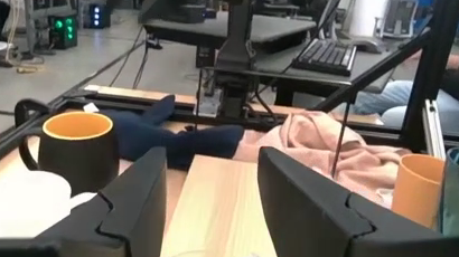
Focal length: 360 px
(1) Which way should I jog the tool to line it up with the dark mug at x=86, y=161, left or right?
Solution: That's left.
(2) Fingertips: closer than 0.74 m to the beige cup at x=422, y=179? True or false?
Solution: True
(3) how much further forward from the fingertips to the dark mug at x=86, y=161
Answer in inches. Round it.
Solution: Estimated 12 in.
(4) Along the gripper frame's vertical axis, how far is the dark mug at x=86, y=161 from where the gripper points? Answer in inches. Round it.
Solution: Shift 6 in down.
